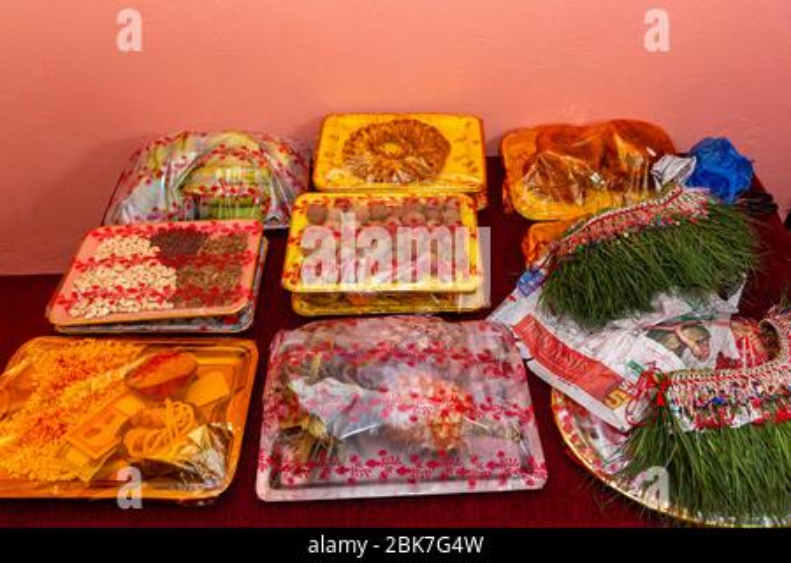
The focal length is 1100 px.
From where the camera sits, does the stack of trays at (162, 278) lie nearer than point (693, 106)?

yes

Camera-to-blue plastic bag range?

about 7.2 ft

Give me the range from the camera to the tray with yellow sweets at (387, 303).

about 6.8 ft

